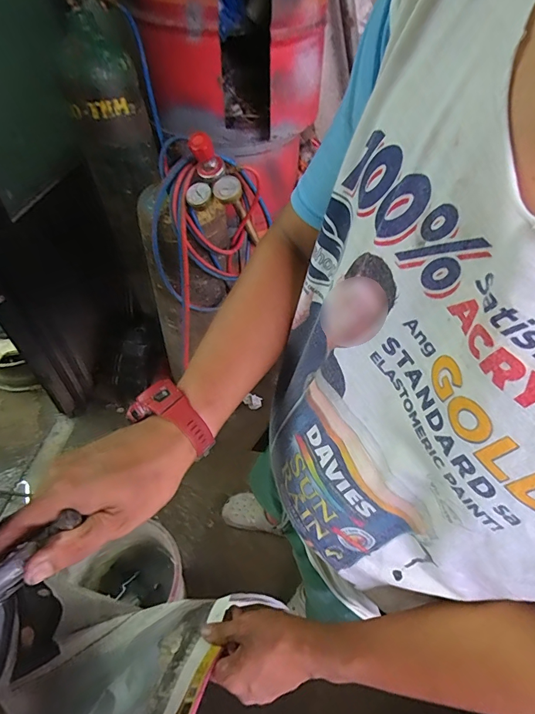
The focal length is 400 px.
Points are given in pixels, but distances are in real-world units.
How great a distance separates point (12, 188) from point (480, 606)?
132.6 centimetres

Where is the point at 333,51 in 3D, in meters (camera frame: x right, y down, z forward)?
(0.265, -1.227, 1.602)

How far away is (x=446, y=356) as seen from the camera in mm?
234

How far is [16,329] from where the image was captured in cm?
135.9

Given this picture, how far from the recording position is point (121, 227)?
1427 millimetres

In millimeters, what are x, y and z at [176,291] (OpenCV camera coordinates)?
(-272, -196, 1196)

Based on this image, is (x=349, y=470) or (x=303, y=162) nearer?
(x=349, y=470)

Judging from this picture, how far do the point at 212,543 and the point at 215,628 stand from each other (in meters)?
0.852

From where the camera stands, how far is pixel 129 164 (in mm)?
1277

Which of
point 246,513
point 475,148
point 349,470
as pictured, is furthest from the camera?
point 246,513

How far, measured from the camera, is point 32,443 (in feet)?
5.053

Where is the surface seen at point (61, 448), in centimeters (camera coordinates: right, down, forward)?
(-78.9, 34.9, 152.6)

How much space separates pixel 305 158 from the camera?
5.431 feet

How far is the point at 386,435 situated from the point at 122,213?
1367mm

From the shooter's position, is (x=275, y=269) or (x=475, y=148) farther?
(x=275, y=269)

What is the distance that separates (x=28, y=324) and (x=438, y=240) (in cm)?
147.5

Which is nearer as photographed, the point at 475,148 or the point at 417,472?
the point at 475,148

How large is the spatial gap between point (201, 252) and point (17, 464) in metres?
1.051

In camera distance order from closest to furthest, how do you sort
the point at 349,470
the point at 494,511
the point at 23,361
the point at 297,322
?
the point at 494,511 → the point at 349,470 → the point at 297,322 → the point at 23,361

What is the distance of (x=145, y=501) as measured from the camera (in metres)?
0.302

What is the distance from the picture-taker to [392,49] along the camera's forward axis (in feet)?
0.790

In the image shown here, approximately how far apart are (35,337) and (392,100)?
148.0cm

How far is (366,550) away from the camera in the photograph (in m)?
0.364
